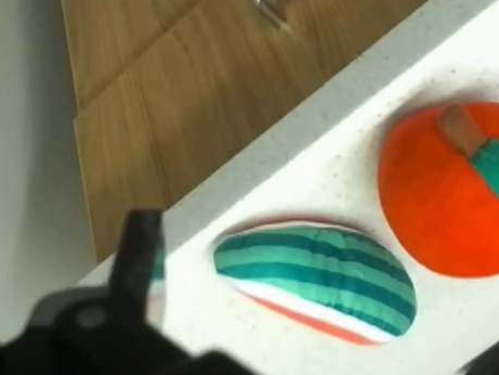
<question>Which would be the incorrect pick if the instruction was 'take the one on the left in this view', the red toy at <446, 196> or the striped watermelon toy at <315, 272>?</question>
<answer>the red toy</answer>
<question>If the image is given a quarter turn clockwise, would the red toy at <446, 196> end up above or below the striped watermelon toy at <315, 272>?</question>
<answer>below</answer>
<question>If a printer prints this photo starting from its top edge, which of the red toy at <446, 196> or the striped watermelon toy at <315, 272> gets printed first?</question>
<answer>the red toy</answer>
